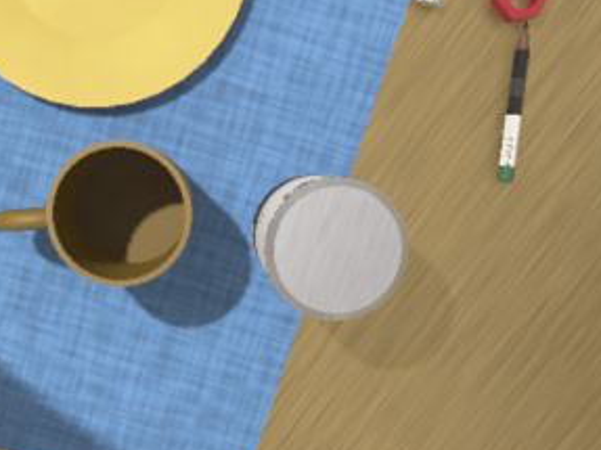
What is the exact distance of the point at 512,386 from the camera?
57.2 centimetres

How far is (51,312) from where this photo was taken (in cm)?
54.1

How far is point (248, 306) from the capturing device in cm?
55.3

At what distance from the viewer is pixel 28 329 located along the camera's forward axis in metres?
0.54

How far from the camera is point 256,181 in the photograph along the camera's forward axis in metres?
0.55

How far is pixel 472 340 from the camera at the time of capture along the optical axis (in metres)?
0.57

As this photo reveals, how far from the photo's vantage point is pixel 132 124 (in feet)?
1.77

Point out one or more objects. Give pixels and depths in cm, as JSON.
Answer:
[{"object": "can", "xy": [331, 245], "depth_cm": 43.2}, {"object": "pencil", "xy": [514, 107], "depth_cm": 55.4}, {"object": "mug", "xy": [114, 212], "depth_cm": 53.7}]
